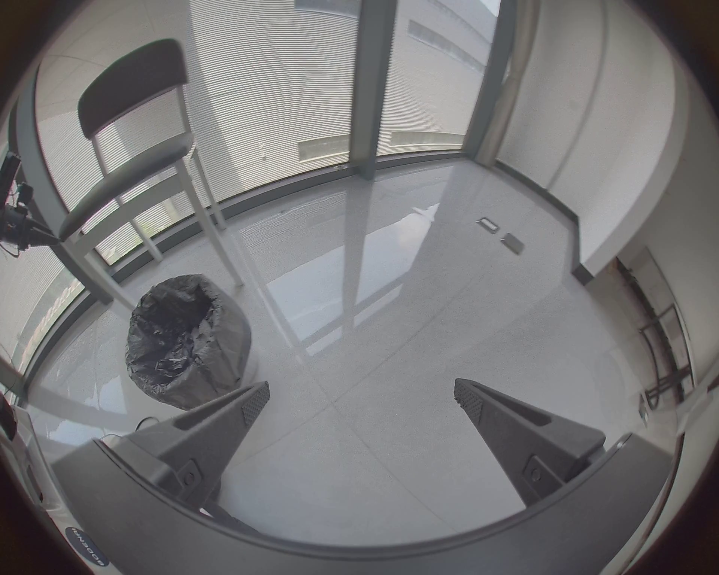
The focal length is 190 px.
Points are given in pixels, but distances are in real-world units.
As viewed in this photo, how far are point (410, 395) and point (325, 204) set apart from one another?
85.7 centimetres

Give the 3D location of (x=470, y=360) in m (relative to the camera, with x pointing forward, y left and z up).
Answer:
(0.501, -0.329, -0.211)

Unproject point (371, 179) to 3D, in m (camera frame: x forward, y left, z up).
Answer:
(1.084, -0.076, 0.659)

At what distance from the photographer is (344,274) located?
648mm

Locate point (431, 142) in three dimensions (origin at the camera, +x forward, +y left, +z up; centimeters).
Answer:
(138.4, -63.7, 126.3)

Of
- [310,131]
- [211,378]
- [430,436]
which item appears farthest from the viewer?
[310,131]

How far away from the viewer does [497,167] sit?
168.6cm

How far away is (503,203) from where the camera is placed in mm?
1138

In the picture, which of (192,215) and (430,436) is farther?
(192,215)

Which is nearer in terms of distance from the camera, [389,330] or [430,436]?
[430,436]

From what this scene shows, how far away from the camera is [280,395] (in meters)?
0.420

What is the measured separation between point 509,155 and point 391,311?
2.370 m

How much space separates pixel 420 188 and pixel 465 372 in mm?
1037

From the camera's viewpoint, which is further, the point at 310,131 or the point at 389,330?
the point at 310,131

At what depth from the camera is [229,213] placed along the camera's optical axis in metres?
0.775

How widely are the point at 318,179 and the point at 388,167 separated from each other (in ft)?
1.820

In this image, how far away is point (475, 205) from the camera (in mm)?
1041

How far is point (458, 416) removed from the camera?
41.1cm

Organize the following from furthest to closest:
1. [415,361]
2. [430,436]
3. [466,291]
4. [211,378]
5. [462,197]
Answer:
[462,197] > [466,291] > [415,361] > [430,436] > [211,378]

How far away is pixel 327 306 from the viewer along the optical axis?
1.882ft

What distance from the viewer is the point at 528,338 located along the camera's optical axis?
54.6 cm

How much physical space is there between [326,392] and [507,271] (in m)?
0.861

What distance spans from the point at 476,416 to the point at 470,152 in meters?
2.472
